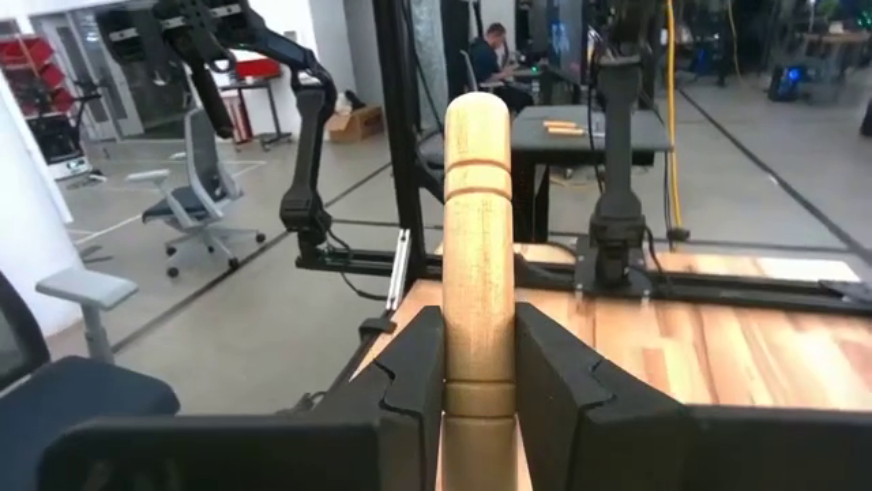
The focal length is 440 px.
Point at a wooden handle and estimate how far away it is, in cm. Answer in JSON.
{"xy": [480, 461], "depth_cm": 9.1}
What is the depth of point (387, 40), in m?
0.689
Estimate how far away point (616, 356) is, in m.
0.632
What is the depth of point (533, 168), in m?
1.211
